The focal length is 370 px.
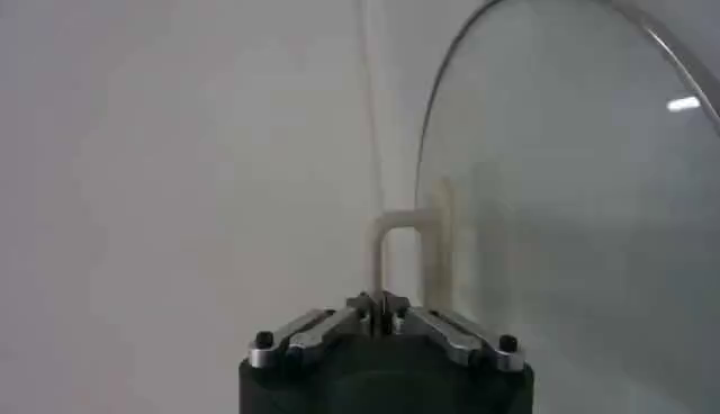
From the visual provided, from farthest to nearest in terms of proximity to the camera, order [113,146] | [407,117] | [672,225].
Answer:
[113,146], [407,117], [672,225]

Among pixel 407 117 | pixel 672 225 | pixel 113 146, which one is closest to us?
pixel 672 225

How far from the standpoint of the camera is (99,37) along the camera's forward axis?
1.666 ft

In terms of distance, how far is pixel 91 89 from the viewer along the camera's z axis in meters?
0.513

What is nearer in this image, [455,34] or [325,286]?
[455,34]

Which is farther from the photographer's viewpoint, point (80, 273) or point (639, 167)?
point (80, 273)

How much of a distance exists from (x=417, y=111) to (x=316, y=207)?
0.829ft

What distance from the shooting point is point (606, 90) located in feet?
0.435

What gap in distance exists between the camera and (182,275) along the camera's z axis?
546mm

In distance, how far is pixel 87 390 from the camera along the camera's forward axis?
542mm

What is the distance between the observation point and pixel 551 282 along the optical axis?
185 millimetres

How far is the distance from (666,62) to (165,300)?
1.979 feet

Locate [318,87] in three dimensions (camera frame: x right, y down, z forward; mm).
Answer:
(-57, -178, 549)

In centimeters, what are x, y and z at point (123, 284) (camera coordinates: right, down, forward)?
(-34.2, 11.2, 53.8)

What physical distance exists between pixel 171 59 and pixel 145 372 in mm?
461

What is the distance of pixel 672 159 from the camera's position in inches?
4.45

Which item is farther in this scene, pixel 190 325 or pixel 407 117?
pixel 190 325

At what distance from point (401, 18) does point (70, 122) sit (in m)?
0.472

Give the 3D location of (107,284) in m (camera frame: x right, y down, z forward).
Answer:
(-0.364, 0.111, 0.535)

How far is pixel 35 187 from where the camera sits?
1.689 feet

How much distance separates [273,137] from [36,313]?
422 millimetres

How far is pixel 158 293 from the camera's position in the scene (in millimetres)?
544

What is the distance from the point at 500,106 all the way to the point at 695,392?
5.78 inches
